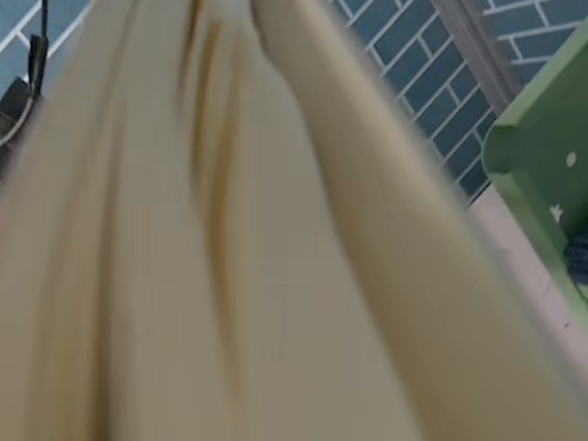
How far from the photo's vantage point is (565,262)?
1.013 feet

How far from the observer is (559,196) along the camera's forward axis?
1.039ft

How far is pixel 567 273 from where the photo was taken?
311 millimetres

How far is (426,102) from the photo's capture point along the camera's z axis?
903 mm
